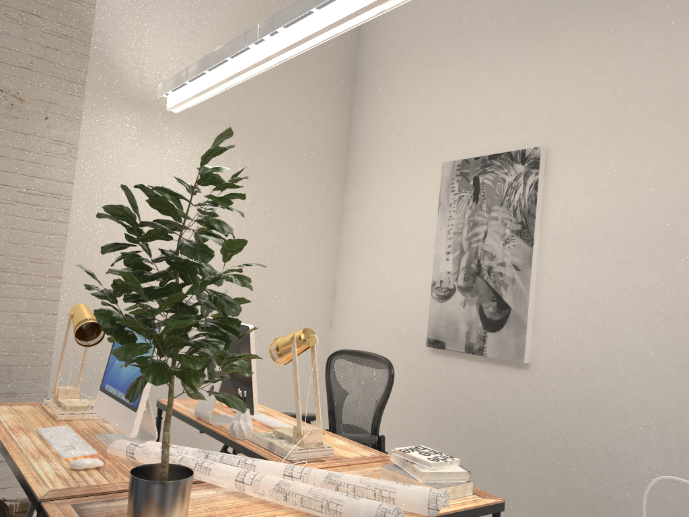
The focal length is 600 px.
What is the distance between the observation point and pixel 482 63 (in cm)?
373

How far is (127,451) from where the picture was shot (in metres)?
2.08

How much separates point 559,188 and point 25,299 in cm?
301

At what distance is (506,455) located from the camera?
129 inches

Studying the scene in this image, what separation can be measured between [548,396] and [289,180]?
2357 millimetres

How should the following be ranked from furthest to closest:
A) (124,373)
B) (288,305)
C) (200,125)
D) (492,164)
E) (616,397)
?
(288,305) → (200,125) → (492,164) → (616,397) → (124,373)

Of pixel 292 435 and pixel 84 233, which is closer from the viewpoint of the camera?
pixel 292 435

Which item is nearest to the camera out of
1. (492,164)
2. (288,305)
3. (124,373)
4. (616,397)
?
(124,373)

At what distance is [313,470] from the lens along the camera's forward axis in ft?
6.42

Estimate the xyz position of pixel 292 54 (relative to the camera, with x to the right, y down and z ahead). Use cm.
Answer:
(-22, -90, 252)

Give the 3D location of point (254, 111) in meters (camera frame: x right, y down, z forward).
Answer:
(-0.64, -1.10, 4.22)

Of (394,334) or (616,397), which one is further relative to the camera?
(394,334)

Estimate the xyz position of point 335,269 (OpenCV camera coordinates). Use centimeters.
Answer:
(-7, 1, 468)

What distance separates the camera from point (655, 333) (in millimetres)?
2725

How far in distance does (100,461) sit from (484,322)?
2.19 metres

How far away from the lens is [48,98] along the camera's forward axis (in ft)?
11.2

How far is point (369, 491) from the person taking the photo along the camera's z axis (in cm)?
187

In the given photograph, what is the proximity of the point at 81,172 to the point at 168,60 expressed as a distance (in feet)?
3.05

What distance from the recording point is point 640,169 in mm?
2863

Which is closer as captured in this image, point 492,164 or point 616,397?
point 616,397

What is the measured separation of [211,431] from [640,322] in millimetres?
2047

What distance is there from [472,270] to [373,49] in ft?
6.87

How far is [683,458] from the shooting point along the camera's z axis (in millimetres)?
2575
